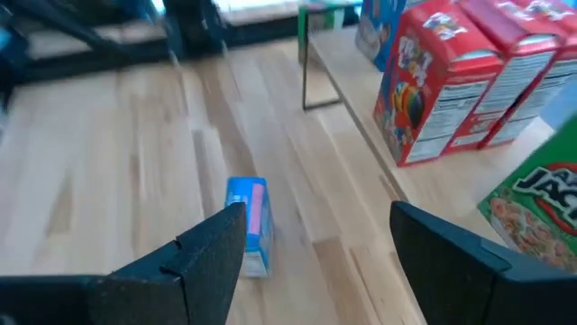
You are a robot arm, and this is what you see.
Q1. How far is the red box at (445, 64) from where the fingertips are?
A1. ~0.147 m.

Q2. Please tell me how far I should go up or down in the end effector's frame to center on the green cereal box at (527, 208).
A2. Down by 0.049 m.

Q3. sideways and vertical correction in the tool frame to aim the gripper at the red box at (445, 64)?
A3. Right by 0.089 m; up by 0.049 m.

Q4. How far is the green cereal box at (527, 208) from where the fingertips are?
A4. ~0.189 m.

